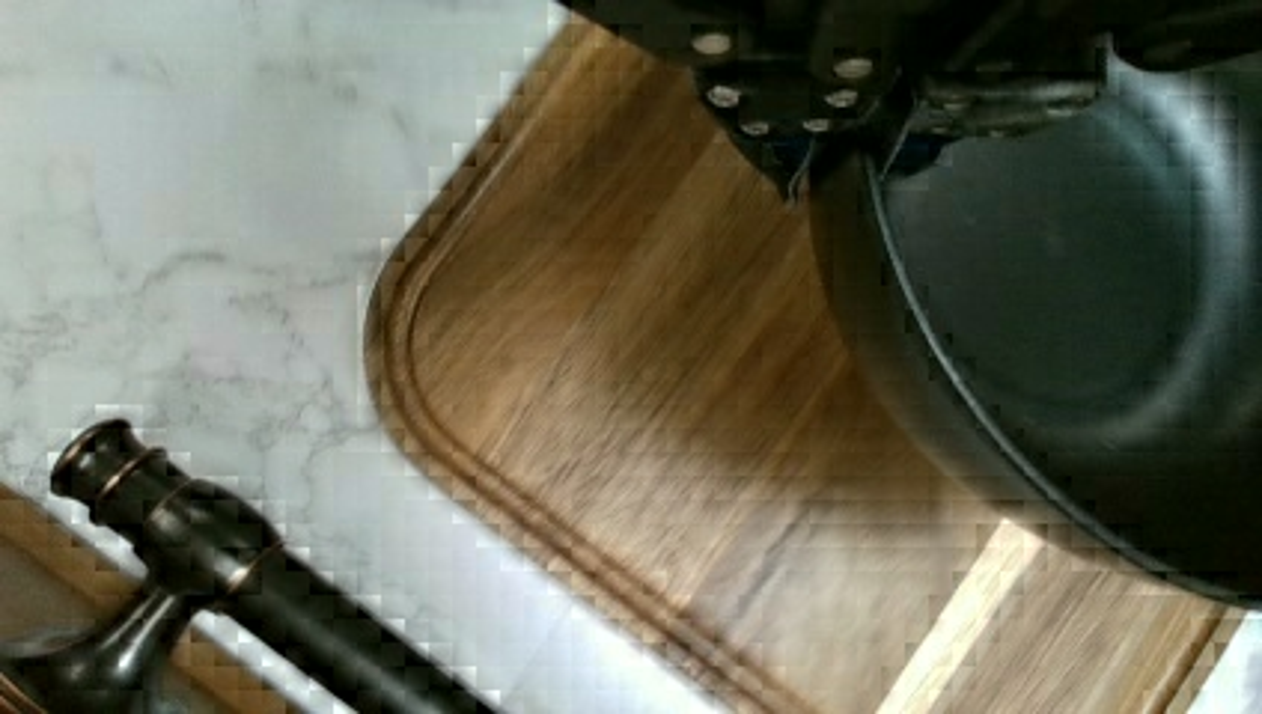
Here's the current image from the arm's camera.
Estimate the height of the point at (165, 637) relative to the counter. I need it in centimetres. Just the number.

8.2

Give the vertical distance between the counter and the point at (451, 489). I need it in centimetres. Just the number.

1.5

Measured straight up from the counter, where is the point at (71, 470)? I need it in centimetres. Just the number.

8.5

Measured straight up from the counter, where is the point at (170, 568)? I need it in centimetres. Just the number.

8.6

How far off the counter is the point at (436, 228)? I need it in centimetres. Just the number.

1.6

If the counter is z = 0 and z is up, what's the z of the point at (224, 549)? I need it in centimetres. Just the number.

8.6

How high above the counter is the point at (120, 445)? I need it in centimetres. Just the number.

8.2

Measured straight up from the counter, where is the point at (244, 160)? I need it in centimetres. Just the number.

0.0

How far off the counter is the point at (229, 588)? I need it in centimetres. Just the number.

8.6

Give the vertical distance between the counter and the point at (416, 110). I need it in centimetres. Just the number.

0.0

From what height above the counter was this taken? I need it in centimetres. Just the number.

32.7

